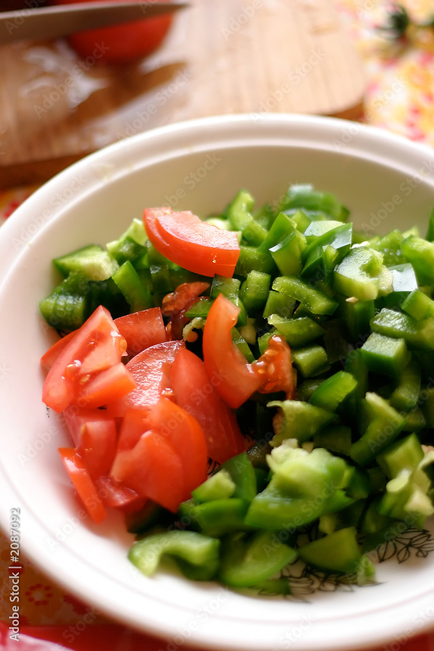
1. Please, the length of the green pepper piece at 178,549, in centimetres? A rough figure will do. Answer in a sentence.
The object referred to as the green pepper piece at 178,549 is roughly 3 centimeters long.
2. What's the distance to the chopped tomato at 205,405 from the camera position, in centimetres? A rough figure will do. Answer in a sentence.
The chopped tomato at 205,405 lies at roughly 29 centimeters from the camera.
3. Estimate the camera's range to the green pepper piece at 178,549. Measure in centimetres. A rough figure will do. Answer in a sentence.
The green pepper piece at 178,549 is at a depth of 26 centimeters.
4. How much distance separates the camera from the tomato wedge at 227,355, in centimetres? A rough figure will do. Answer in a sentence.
From the viewpoint of this photo, the tomato wedge at 227,355 is 28 centimeters away.
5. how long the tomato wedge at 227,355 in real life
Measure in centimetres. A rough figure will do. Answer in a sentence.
At its longest, the tomato wedge at 227,355 measures roughly 4 centimeters.
